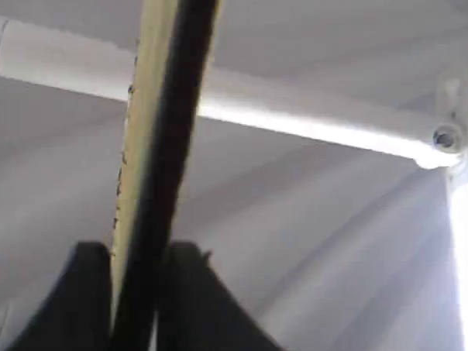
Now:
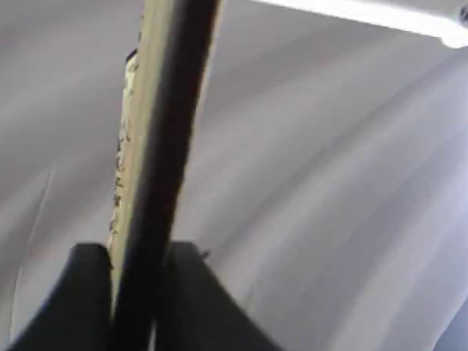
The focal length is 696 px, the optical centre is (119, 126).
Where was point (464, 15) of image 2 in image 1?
[436, 139]
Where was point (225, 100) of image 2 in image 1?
[184, 226]
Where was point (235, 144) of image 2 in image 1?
hidden
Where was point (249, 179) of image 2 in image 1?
hidden
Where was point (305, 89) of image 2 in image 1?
[262, 214]
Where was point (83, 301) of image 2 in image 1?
on the gripper
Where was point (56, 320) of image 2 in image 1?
on the gripper
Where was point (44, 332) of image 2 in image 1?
on the gripper
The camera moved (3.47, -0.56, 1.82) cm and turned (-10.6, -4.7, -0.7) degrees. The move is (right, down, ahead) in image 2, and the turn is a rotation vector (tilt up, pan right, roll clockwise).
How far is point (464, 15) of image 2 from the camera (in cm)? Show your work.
Same point in image 1: (436, 139)
Lens distortion: small
Without the rotation = (436, 139) rotated by (10.6, 4.7, 0.7) degrees = (513, 11)
Disparity in x = 513 − 464 = 49 px
Pixels from centre = 513 − 119 = 394 px
Depth = (focal length × move right − pixels from centre × move ahead) / disparity = (696 × 3.47 − 394 × 1.82) / 49 = (2415.12 − 717.08) / 49 = 1698.04 / 49 = 34.7 cm
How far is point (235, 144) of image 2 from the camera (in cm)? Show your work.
Same point in image 1: hidden, so can't triangulate
Estimated depth ≈ 131.2 cm
